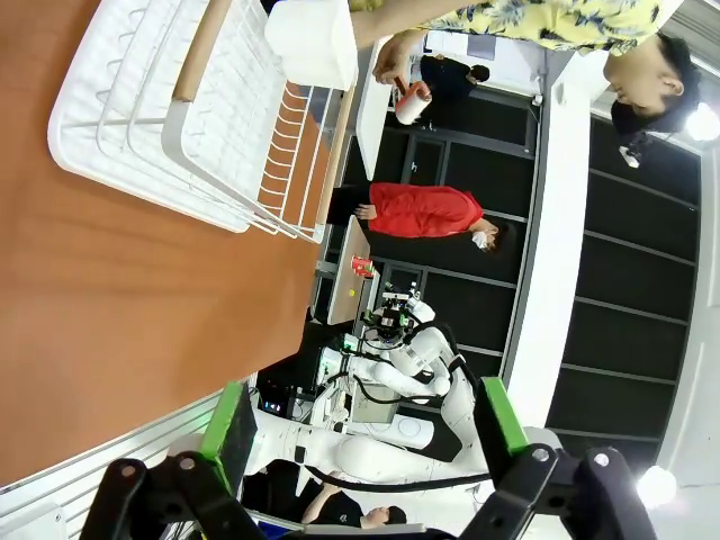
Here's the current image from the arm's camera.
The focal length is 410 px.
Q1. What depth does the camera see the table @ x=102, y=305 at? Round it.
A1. 34 cm

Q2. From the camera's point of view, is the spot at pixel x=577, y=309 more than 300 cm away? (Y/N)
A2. Y

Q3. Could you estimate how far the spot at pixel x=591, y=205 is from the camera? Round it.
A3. 439 cm

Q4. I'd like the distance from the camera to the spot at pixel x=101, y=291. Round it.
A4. 33 cm

